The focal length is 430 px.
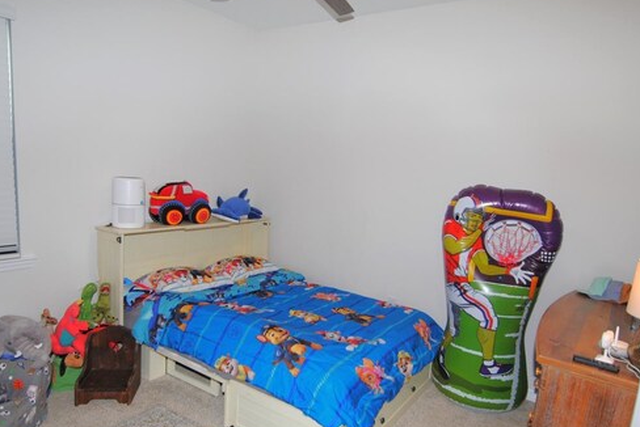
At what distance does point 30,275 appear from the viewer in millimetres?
2685

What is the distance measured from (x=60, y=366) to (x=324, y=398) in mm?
1722

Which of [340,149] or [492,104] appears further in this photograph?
[340,149]

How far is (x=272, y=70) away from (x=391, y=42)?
1158 millimetres

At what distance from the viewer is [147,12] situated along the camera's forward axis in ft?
10.4

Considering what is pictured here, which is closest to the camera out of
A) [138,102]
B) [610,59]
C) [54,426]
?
[54,426]

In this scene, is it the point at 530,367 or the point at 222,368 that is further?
the point at 530,367

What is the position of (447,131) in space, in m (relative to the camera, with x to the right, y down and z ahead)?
(0.92, -0.58, 3.15)

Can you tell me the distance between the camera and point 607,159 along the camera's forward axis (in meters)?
2.66

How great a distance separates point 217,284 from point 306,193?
1.19 metres

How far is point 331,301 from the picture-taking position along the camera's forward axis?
3069 millimetres

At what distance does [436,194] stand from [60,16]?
2753 mm

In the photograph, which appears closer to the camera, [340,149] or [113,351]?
[113,351]

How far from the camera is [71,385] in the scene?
2.58m

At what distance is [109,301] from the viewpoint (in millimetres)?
2917

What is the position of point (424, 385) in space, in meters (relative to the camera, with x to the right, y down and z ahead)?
(0.71, 1.17, 2.87)

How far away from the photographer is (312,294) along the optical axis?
10.6ft

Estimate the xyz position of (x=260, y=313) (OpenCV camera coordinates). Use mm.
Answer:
(-378, 637, 2669)

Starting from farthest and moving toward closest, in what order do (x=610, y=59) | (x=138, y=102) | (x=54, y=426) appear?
1. (x=138, y=102)
2. (x=610, y=59)
3. (x=54, y=426)

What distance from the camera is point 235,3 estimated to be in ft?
11.2

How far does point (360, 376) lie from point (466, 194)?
129 centimetres

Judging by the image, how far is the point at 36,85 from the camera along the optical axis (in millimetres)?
2635

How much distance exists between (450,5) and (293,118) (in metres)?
1.50
